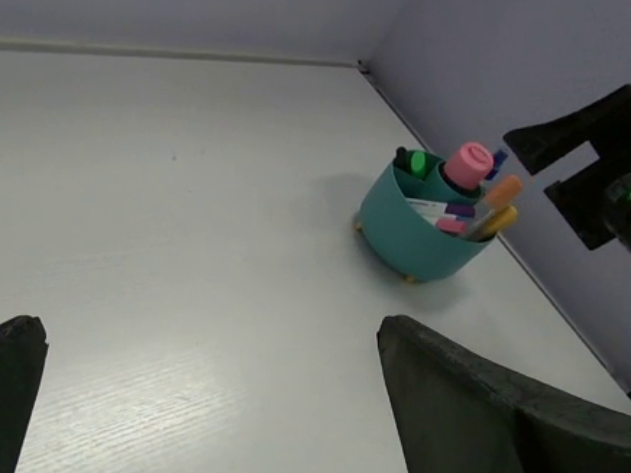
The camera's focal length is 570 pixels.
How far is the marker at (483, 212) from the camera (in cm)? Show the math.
True size ~ 8.1 cm
Opposite edges: (463, 233), (518, 178)
Apparent size = sqrt((518 - 463)**2 + (233 - 178)**2) = 78 px
Depth = focal length * true size / apparent size = 570 * 8.1 / 78 = 59.2 cm
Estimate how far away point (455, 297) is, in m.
0.706
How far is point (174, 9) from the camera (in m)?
0.770
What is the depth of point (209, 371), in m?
0.504
